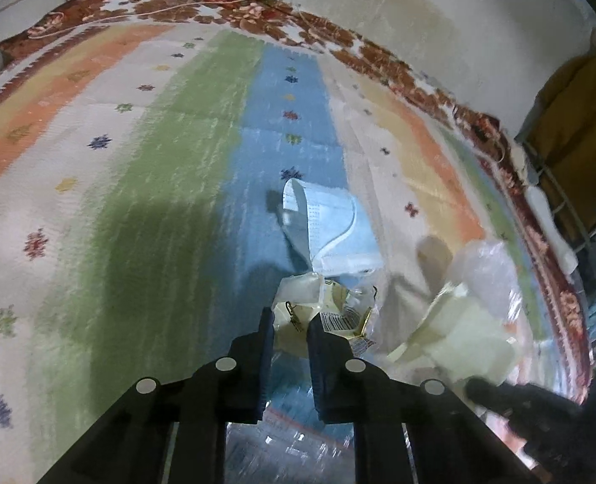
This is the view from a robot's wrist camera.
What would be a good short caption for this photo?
A black gripper reaches toward a crumpled wrapper among litter on a colourful striped cloth.

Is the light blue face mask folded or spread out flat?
Folded over

What distance separates the blue face mask located at [328, 228] from the camera? Roughly is fine.
It's about 186 millimetres away.

Could you tell me how far apart the point at [310, 415] and the blue face mask located at [328, 228] really are? Roughly is fine.
approx 126 millimetres

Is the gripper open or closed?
The gripper is mostly closed, with a small gap left between its fingers.

Which is nearer to the camera, would you say: the point at [446, 365] or the point at [510, 213]?
Going with the point at [446, 365].

